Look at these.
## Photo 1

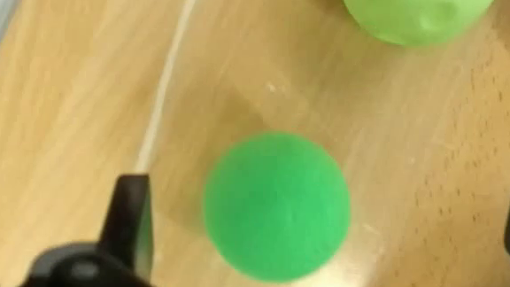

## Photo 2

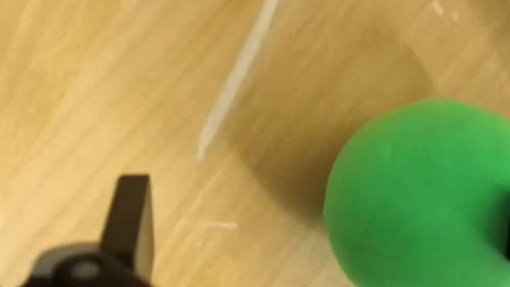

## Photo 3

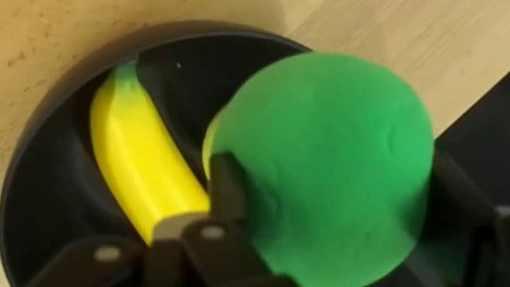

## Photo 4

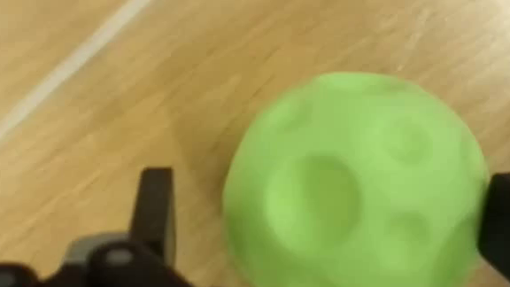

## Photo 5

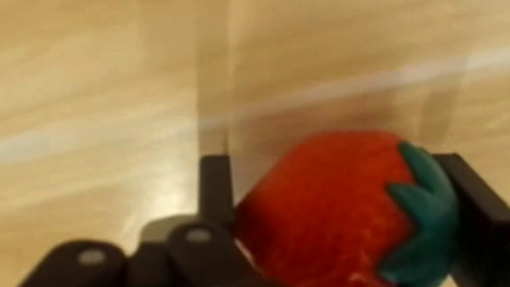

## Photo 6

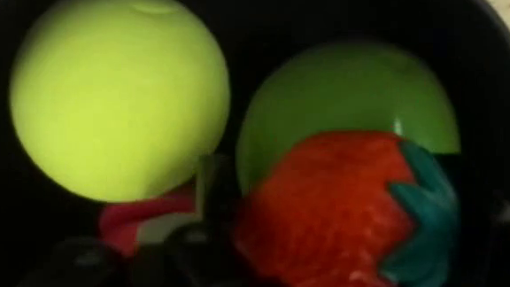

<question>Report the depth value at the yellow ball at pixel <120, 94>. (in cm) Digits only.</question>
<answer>16.9</answer>
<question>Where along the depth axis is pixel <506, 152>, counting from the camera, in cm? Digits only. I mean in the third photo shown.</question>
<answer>112.6</answer>
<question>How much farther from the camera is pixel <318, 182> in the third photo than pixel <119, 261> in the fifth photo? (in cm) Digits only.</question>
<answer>3.6</answer>
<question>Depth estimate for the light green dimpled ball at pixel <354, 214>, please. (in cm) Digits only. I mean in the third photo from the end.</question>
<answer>13.9</answer>
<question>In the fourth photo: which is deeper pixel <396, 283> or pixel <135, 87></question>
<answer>pixel <135, 87></answer>
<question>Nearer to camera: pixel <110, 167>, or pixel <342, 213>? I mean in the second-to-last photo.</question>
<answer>pixel <342, 213></answer>
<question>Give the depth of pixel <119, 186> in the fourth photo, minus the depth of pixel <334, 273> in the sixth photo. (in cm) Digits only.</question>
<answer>4.8</answer>
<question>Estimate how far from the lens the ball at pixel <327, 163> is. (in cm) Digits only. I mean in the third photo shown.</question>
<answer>15.0</answer>
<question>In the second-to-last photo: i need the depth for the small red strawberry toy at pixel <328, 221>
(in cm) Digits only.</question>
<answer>13.6</answer>
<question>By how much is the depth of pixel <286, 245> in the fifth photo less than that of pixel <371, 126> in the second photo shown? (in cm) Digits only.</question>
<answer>3.6</answer>
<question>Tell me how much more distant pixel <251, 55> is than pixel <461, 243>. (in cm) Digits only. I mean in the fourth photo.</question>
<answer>4.5</answer>
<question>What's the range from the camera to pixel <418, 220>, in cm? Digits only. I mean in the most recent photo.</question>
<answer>13.9</answer>
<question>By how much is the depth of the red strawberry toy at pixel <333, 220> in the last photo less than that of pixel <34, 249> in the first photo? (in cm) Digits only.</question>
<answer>11.8</answer>
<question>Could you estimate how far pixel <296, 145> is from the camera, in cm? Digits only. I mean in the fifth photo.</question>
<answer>16.2</answer>
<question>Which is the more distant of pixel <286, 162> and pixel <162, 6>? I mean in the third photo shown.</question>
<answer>pixel <162, 6></answer>
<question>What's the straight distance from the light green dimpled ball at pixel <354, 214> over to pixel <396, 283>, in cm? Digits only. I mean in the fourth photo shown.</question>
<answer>1.8</answer>
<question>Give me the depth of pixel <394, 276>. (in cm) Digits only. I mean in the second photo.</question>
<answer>16.3</answer>
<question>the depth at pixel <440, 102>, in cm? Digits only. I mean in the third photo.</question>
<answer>36.3</answer>
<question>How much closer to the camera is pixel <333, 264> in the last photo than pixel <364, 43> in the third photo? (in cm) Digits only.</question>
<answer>19.6</answer>
